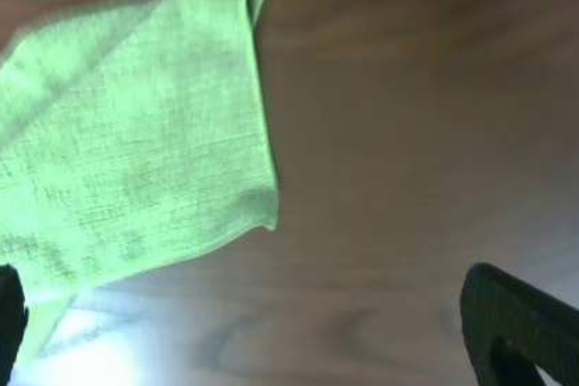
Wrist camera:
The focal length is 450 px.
fingers to the green cloth seen at [95, 177] forward along the tool axis (millimeters) = 191
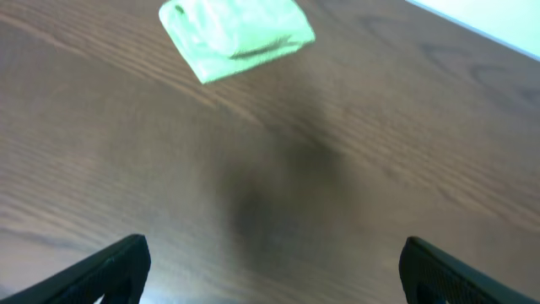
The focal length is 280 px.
fingers to the green cloth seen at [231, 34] forward along the tool axis (millimeters) = 270
